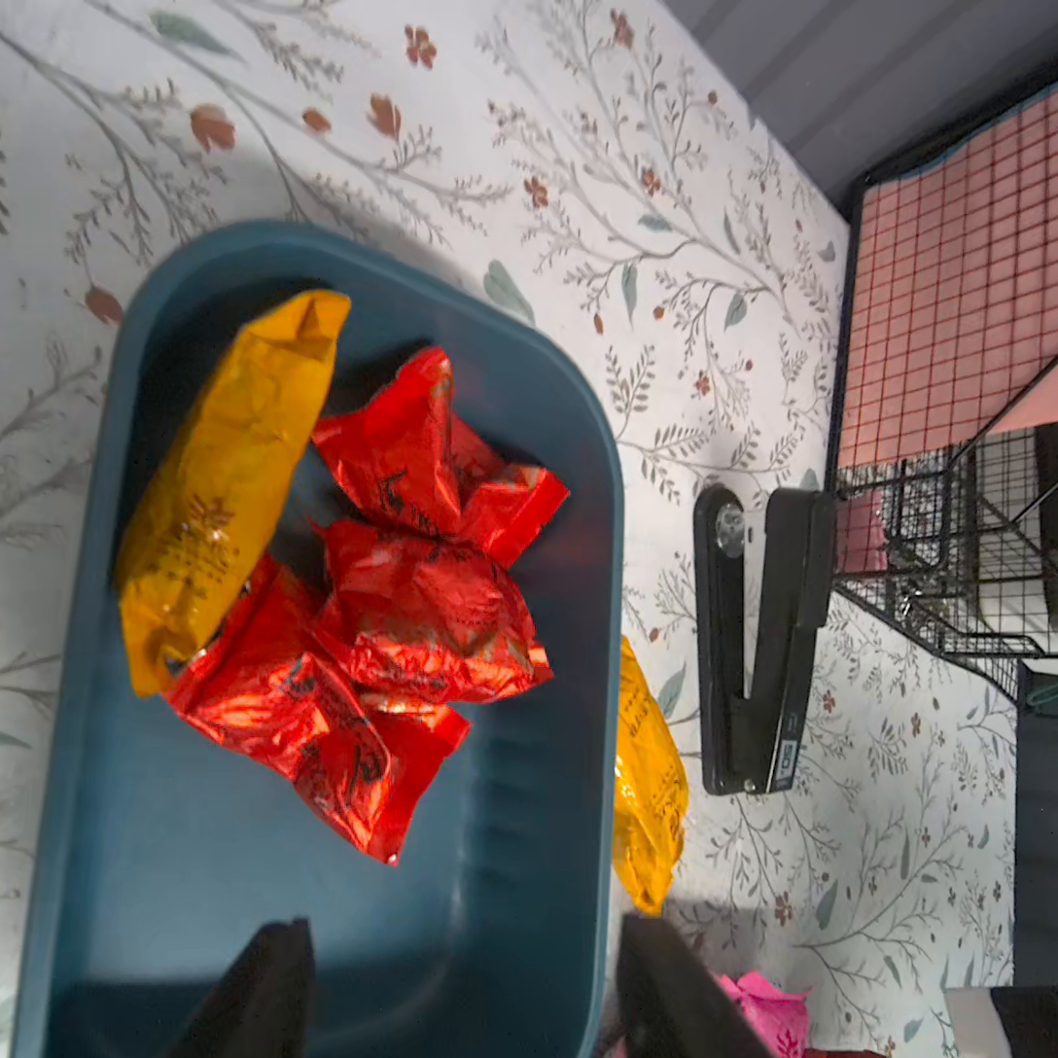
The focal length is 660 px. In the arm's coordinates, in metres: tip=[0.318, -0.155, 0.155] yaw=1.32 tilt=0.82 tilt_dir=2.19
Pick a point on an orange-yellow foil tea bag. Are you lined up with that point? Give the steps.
Orange-yellow foil tea bag: pixel (200, 528)
Spot straight below the gripper: (208, 800)
Offset right in the image ≈ -0.020 m
Offset up in the image ≈ 0.070 m
Image right, in the arm's axes = (cos(yaw), sin(yaw)) = (cos(1.32), sin(1.32)) = (0.248, 0.969)
Image up, in the arm's axes = (-sin(yaw), cos(yaw)) = (-0.969, 0.248)
Move = offset right · image right + offset up · image up = -0.020 · (0.248, 0.969) + 0.070 · (-0.969, 0.248) = (-0.073, -0.002) m
Target = tip + move = (0.318, -0.155) + (-0.073, -0.002) = (0.245, -0.157) m
Length of the move = √((-0.073)² + (-0.002)²) = 0.073 m
Lined up (within 0.02 m)? 0.073 ≥ 0.02, so no
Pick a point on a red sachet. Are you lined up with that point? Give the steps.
Red sachet: pixel (428, 625)
Spot straight below the gripper: (208, 800)
Offset right in the image ≈ 0.052 m
Offset up in the image ≈ 0.051 m
Image right, in the arm's axes = (cos(yaw), sin(yaw)) = (cos(1.32), sin(1.32)) = (0.248, 0.969)
Image up, in the arm's axes = (-sin(yaw), cos(yaw)) = (-0.969, 0.248)
Move = offset right · image right + offset up · image up = 0.052 · (0.248, 0.969) + 0.051 · (-0.969, 0.248) = (-0.037, 0.063) m
Target = tip + move = (0.318, -0.155) + (-0.037, 0.063) = (0.281, -0.092) m
Length of the move = √((-0.037)² + 0.063²) = 0.073 m
Lined up (within 0.02 m)? 0.073 ≥ 0.02, so no
